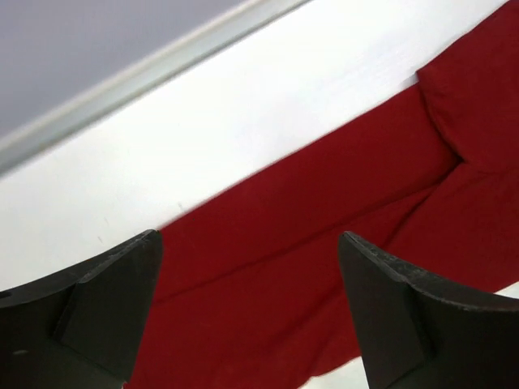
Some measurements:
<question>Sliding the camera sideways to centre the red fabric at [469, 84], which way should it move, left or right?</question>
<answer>Right</answer>
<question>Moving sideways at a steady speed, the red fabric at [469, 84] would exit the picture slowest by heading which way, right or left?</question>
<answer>Left</answer>
